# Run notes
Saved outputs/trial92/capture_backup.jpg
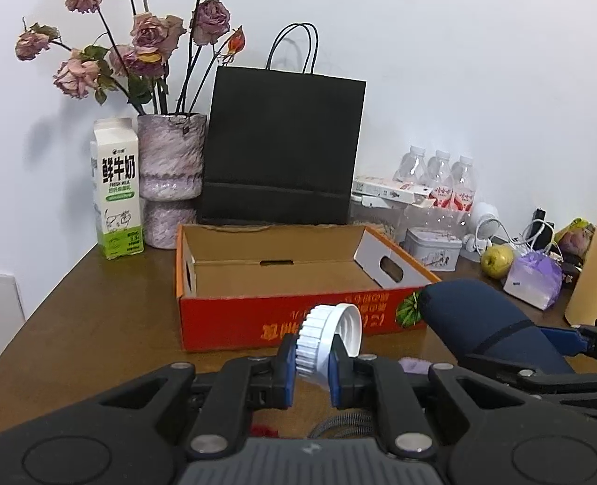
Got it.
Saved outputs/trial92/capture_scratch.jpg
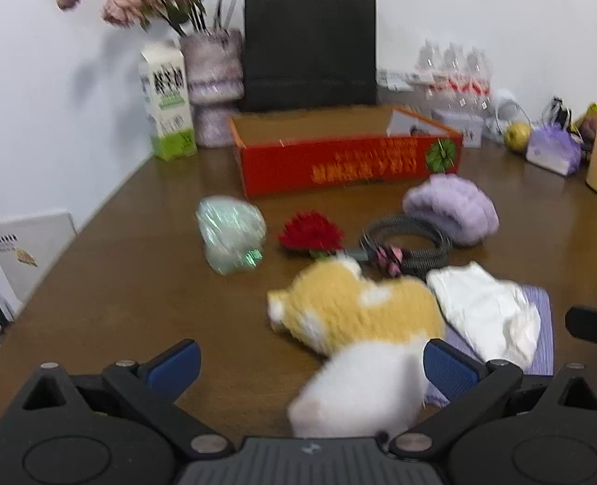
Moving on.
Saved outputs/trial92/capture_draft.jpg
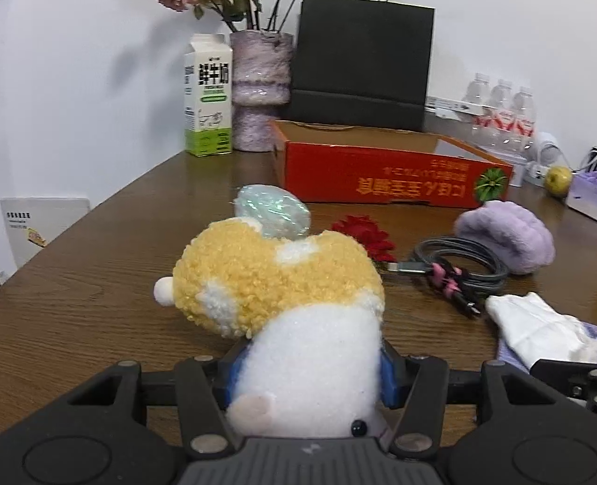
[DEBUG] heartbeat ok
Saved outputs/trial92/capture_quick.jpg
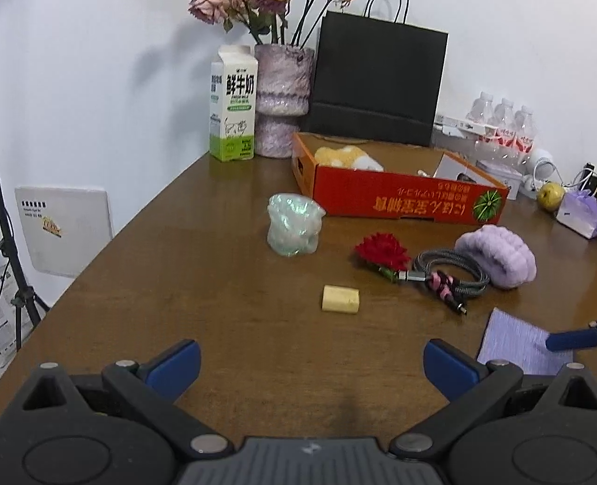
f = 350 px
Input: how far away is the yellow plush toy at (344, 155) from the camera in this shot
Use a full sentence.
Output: The depth of the yellow plush toy at (344, 155) is 59.3 centimeters.
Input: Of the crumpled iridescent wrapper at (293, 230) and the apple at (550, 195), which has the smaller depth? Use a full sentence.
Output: Checking the crumpled iridescent wrapper at (293, 230) against the apple at (550, 195), the one with less depth is the crumpled iridescent wrapper.
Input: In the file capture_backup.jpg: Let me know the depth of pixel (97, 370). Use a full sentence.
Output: Seen from the camera, pixel (97, 370) lies at a depth of 30.4 centimeters.
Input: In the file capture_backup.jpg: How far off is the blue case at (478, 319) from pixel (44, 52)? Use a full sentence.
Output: As the crow flies, pixel (44, 52) to the blue case at (478, 319) is 87.9 centimeters.
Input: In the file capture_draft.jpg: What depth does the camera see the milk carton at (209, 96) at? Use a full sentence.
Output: The depth of the milk carton at (209, 96) is 57.1 centimeters.
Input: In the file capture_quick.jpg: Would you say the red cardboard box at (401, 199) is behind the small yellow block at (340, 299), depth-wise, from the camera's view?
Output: Yes.
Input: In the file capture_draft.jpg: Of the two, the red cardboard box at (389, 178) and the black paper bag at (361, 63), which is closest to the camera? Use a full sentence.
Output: Comparing how far the red cardboard box at (389, 178) and the black paper bag at (361, 63) are from the camera, the nearer is the red cardboard box.
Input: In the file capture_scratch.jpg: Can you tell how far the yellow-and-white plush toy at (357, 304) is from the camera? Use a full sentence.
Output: The range from the camera to the yellow-and-white plush toy at (357, 304) is 18.7 centimeters.
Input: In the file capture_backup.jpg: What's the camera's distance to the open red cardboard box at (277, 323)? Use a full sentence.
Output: From where the picture was taken, the open red cardboard box at (277, 323) is about 36.9 centimeters away.
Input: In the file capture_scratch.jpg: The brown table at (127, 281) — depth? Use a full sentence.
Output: The camera's distance to the brown table at (127, 281) comes out to 30.1 centimeters.
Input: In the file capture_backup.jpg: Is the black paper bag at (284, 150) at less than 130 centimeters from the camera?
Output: Yes.
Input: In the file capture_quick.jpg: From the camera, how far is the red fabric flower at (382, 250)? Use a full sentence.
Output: From the look of it, the red fabric flower at (382, 250) is 34.1 centimeters from the camera.
